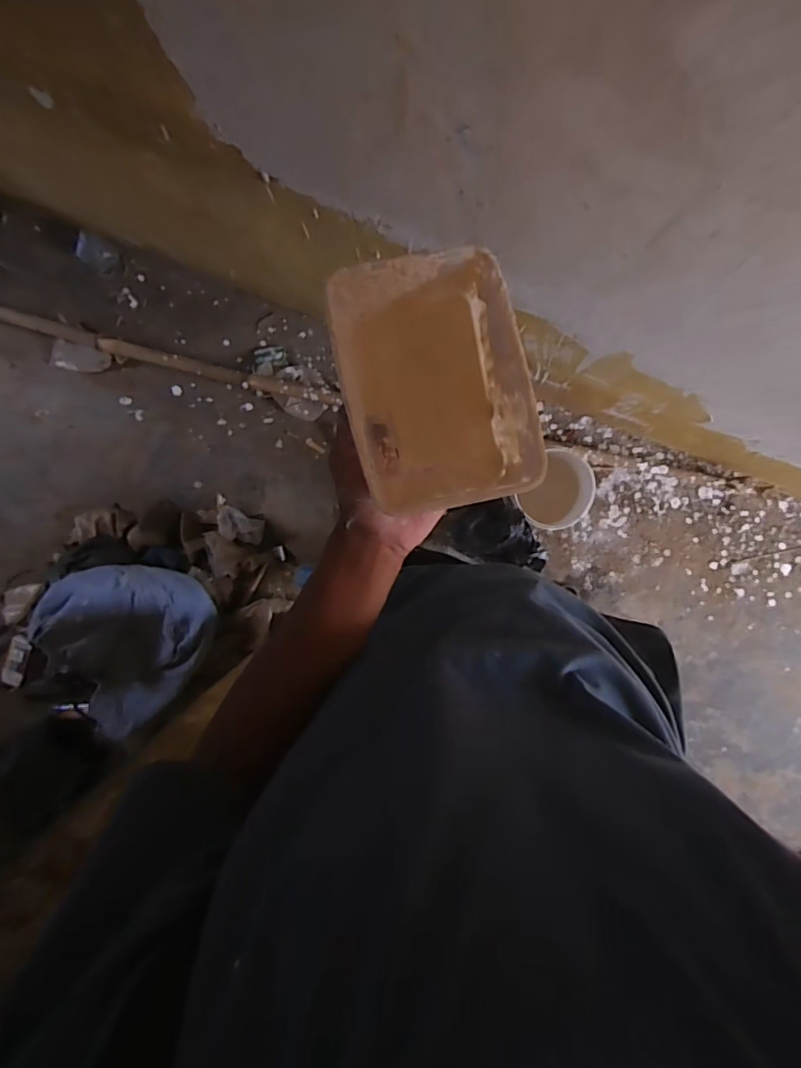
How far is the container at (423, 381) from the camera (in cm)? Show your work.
Edge pixels: (404, 256), (459, 507)
Actual size ≈ 18.2 cm
Apparent size = √((459 - 404)² + (507 - 256)²) = 257 px
Focal length ≈ 530 px
Distance = focal length × actual size / apparent size = 530 × 18.2 / 257 = 37.5 cm
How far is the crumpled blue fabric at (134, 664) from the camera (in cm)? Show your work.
Edge pixels: (59, 673), (186, 574)
Actual size ≈ 36.4 cm
Apparent size = √((186 - 59)² + (673 - 574)²) = 161 px
Distance = focal length × actual size / apparent size = 530 × 36.4 / 161 = 119.8 cm
